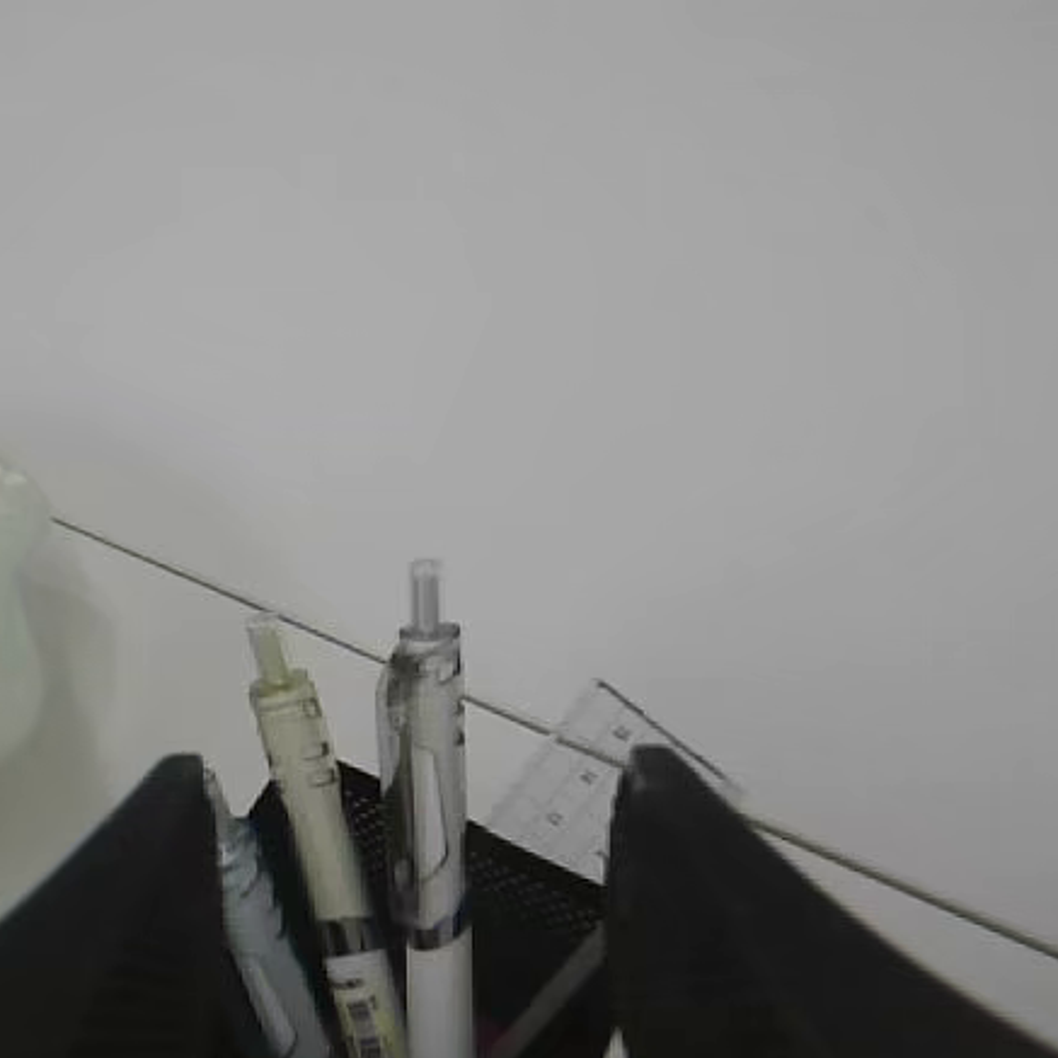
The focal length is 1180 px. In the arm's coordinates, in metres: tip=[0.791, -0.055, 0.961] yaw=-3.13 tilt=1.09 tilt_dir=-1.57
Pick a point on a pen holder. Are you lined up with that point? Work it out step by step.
Pen holder: pixel (541, 981)
Spot straight below the gripper: (387, 1054)
Error right in the picture: about 0.027 m
Error up in the picture: about 0.014 m
Picture right, in the arm's axes = (cos(yaw), sin(yaw)) = (cos(-3.13), sin(-3.13)) = (-1.000, -0.012)
Picture up, in the arm's axes = (-sin(yaw), cos(yaw)) = (0.012, -1.000)
Move = error right * picture right + error up * picture up = 0.027 * (-1.000, -0.012) + 0.014 * (0.012, -1.000) = (-0.027, -0.014) m
Goal = tip + move = (0.791, -0.055) + (-0.027, -0.014) = (0.764, -0.069) m
Length of the move = sqrt((-0.027)^2 + (-0.014)^2) = 0.030 m
Lined up (within 0.02 m)? 0.030 >= 0.02, so no
